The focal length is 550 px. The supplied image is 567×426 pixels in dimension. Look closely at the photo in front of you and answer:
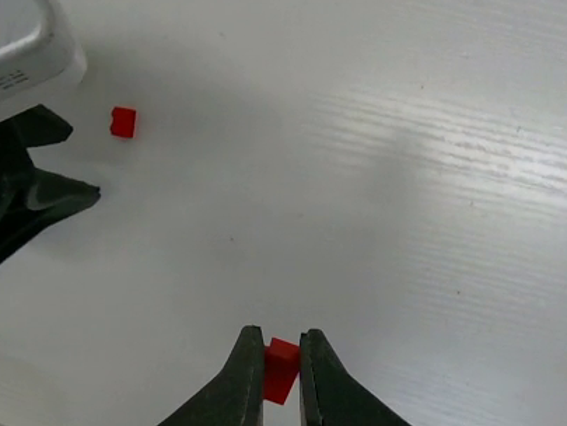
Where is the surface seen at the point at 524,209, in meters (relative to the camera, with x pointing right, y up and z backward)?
(0.122, 0.002, -0.276)

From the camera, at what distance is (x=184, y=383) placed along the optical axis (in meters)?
0.322

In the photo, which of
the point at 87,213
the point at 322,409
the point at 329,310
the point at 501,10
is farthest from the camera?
the point at 87,213

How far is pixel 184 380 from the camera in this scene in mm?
322

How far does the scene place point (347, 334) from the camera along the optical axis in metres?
0.300

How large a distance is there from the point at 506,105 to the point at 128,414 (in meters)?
0.277

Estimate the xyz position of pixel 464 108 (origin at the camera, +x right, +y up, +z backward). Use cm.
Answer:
(9.0, 5.2, -27.8)

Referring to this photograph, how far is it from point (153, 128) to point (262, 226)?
0.081m

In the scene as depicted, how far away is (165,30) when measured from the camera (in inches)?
11.95

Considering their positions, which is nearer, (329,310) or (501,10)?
(501,10)

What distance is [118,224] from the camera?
32.0 cm

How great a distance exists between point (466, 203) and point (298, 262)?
0.307ft

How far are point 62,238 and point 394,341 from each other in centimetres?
20.2

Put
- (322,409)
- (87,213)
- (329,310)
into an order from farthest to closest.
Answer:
(87,213)
(329,310)
(322,409)

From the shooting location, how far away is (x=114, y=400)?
0.332m

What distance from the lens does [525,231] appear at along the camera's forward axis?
277 millimetres

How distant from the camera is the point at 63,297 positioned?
33.2cm

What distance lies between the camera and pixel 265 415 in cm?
31.4

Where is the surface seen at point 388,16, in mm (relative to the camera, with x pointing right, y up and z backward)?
(52, 98, -281)

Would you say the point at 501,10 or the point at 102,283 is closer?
the point at 501,10

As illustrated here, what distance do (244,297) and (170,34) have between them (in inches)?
5.84

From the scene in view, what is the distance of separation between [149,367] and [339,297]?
123mm

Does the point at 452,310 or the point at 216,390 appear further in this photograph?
the point at 452,310
